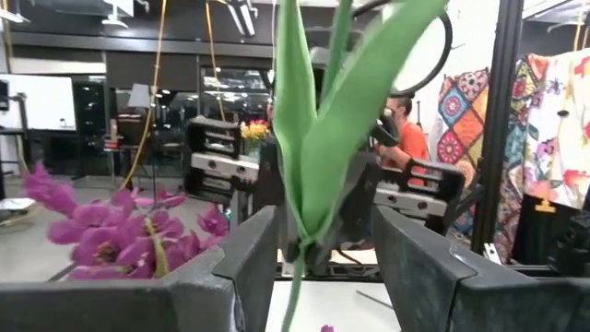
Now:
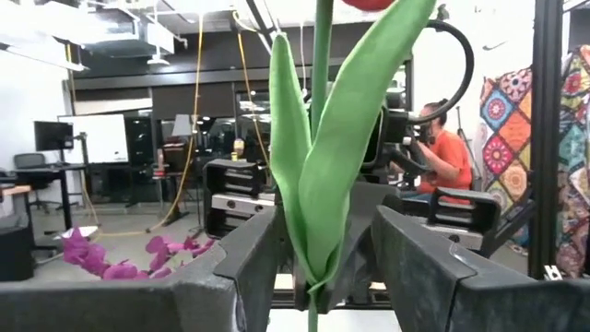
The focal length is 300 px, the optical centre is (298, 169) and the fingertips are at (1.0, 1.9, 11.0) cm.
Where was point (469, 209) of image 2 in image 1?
[437, 180]
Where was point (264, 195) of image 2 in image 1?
[244, 157]
